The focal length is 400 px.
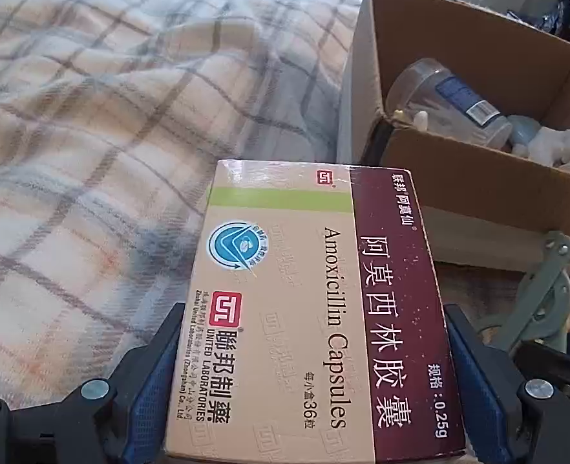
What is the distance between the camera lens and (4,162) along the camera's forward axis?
16.4cm

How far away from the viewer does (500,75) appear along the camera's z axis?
0.985 ft

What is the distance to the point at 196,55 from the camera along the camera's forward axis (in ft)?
0.906

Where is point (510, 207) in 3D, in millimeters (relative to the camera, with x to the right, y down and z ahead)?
(114, -11, 177)

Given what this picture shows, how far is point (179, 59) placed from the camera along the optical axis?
27.1 cm

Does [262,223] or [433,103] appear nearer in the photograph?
[262,223]

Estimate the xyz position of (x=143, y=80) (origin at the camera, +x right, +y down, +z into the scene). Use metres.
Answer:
(-0.088, -0.091, 0.220)

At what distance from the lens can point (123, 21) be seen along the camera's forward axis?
293 millimetres

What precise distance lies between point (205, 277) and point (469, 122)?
0.746ft

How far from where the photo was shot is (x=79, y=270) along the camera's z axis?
137 millimetres

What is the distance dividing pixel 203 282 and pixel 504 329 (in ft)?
0.540

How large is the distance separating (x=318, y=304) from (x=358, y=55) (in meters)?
0.182

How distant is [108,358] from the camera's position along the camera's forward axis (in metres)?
0.112

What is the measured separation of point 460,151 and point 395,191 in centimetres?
4.6

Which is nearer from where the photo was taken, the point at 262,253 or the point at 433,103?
the point at 262,253

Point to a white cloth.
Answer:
[569, 145]

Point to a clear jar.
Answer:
(443, 100)

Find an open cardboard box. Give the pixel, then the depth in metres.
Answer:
(524, 204), 0.174 metres

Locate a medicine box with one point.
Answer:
(311, 320)

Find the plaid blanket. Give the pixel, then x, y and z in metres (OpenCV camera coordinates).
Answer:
(72, 152), at (-0.107, -0.038, 0.175)

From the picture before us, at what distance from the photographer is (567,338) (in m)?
0.174

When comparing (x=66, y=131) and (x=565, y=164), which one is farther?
(x=565, y=164)
